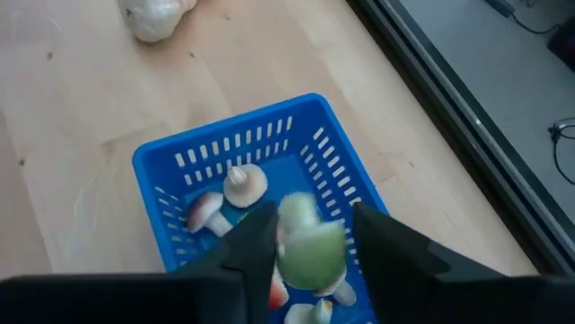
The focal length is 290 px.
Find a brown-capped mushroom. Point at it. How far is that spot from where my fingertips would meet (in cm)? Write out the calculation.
Where the fingertips would meet: pixel (318, 212), depth ≈ 10.9 cm
Brown-capped mushroom: pixel (204, 215), depth ≈ 17.1 cm
Ahead = object depth - fingertip depth = 17.1 - 10.9 = 6.2 cm
Right of the fingertips ≈ -6.1 cm
Down from the fingertips ≈ 1.2 cm
Distance = √(ahead² + right² + down²) = √(6.2² + (-6.1)² + 1.2²) = 8.8 cm
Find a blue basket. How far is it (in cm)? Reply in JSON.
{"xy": [286, 138], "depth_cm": 19.8}
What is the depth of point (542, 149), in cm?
139.9
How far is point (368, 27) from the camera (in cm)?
28.4
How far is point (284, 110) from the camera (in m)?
0.172
